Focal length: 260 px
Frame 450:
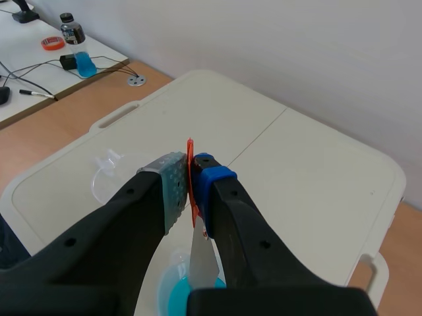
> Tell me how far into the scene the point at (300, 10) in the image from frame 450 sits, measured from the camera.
Somewhere near 0.560 m.
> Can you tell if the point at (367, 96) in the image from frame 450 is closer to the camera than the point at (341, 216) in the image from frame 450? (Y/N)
N.
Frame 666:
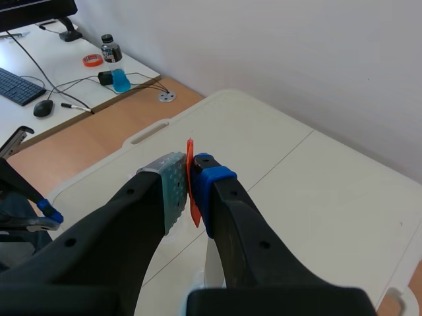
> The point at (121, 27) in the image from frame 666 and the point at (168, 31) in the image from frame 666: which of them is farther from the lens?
I think the point at (121, 27) in the image from frame 666.
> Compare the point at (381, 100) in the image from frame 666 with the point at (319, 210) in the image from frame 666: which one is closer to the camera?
The point at (319, 210) in the image from frame 666 is nearer the lens.
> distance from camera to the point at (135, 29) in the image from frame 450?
The camera is 0.970 m from the point at (135, 29) in the image from frame 450.
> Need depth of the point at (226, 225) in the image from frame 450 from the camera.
0.084 m or so.
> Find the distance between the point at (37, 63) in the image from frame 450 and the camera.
I'd estimate 1.045 m.
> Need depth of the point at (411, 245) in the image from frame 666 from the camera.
It's about 0.407 m away.
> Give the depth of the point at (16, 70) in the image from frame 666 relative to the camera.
About 1.191 m from the camera.
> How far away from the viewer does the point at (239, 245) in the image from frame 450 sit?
The point at (239, 245) in the image from frame 450 sits about 0.068 m away.
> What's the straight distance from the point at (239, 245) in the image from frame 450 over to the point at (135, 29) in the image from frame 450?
I get 1.080 m.
